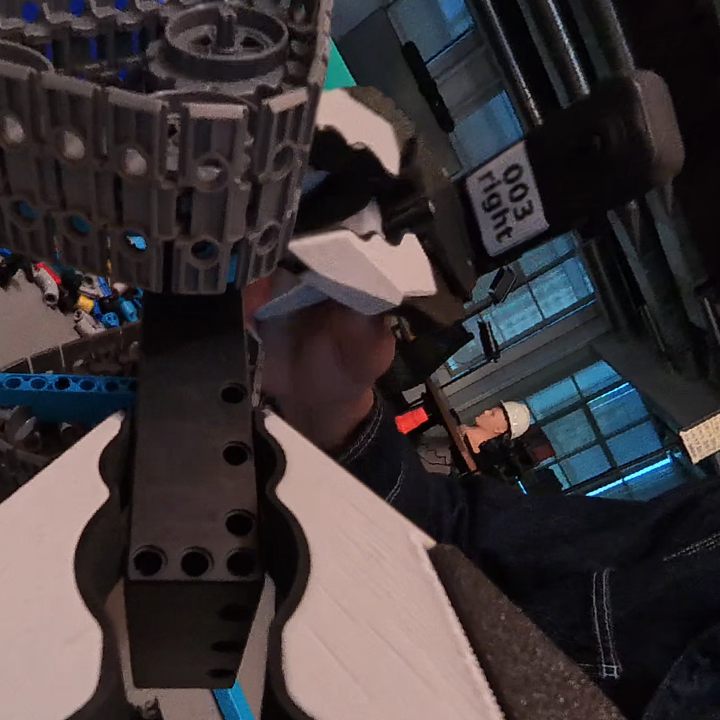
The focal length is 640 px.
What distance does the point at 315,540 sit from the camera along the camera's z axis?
0.306 feet

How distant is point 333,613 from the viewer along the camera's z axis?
0.079 metres

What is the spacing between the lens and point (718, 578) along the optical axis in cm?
42.5

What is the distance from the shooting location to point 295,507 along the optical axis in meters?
0.101

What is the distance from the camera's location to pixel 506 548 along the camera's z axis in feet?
1.655

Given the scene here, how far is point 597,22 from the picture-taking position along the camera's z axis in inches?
210.84

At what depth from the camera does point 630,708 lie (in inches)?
15.21
